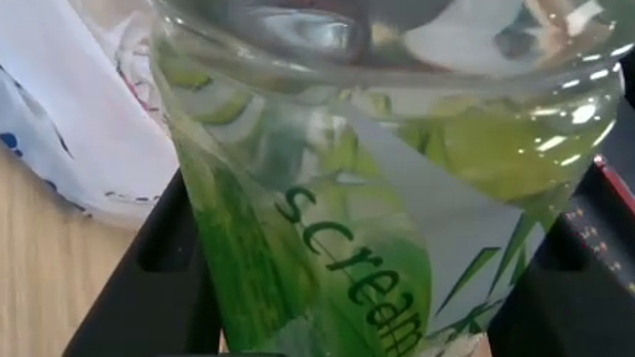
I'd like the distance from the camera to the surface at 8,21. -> 8.2 inches.
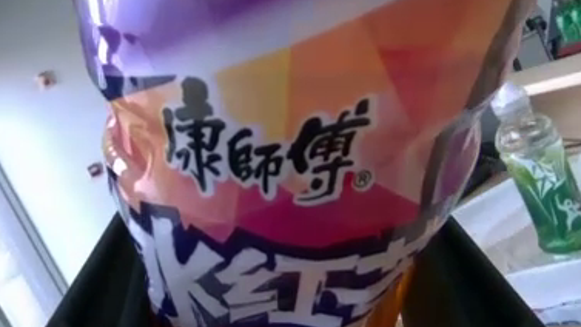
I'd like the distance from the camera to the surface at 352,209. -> 2.7 inches.
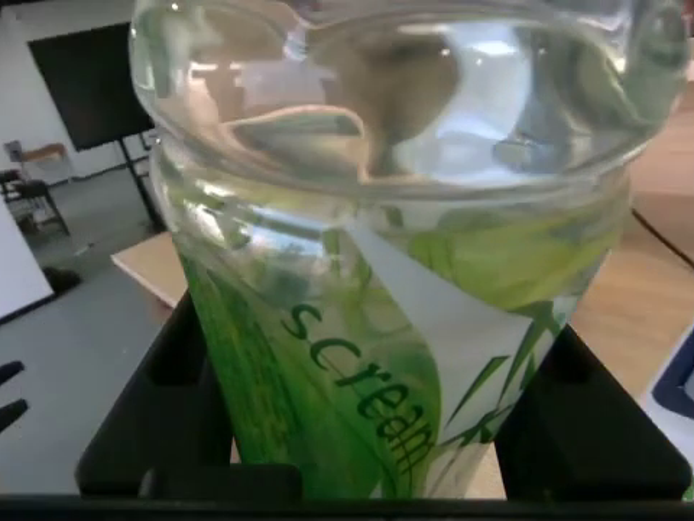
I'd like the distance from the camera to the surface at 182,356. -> 3.3 inches.
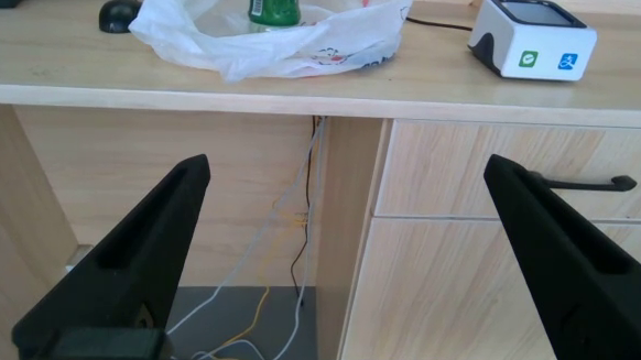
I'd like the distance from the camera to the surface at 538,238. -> 3.9 inches.
